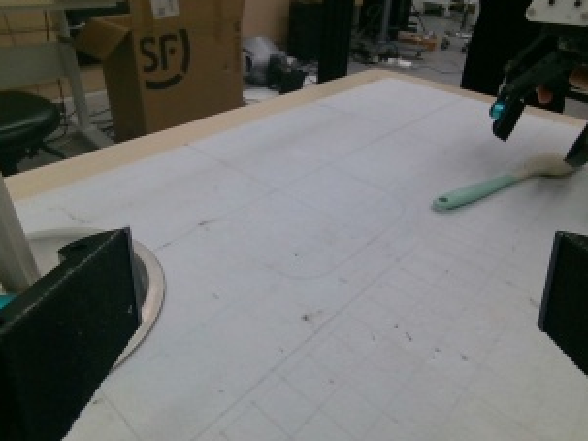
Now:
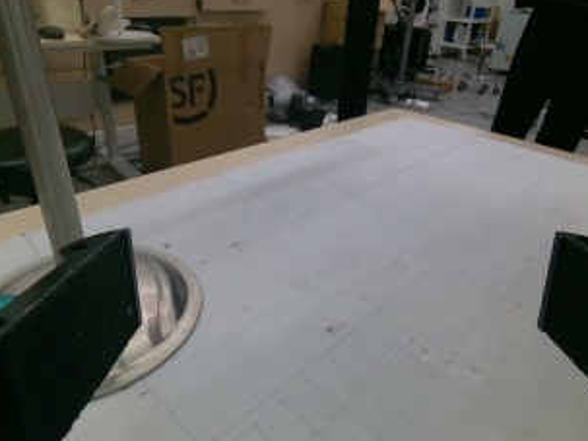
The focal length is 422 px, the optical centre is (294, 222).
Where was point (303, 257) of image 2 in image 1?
[278, 235]
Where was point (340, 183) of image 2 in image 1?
[318, 151]
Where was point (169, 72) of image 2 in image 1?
[138, 33]
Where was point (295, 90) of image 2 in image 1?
[274, 51]
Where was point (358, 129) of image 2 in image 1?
[338, 91]
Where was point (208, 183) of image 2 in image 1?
[175, 155]
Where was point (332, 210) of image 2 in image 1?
[310, 182]
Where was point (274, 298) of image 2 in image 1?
[246, 283]
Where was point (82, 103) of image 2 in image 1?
[47, 68]
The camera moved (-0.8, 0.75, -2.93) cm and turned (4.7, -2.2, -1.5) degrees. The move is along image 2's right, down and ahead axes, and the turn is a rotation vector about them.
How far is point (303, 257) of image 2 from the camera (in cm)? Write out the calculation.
Same point in image 1: (278, 235)
Lens distortion: small
With the camera's turn undone = (278, 235) rotated by (-4.7, 2.2, 1.5) degrees = (293, 270)
Parallax in y = 270 - 257 = 13 px
Pixels from centre = 270 - 222 = 48 px
Depth = (focal length * move down - pixels from centre * move ahead) / parallax = (422 * 0.75 - 48 * (-2.93)) / 13 = (316.5 - (-140.64)) / 13 = 457.14 / 13 = 35.2 cm
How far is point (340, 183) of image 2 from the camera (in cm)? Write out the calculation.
Same point in image 1: (318, 151)
Lens distortion: small
With the camera's turn undone = (318, 151) rotated by (-4.7, 2.2, 1.5) degrees = (335, 187)
Parallax in x = 335 - 340 = -5 px, too small to triangulate
Depth: about 49.0 cm
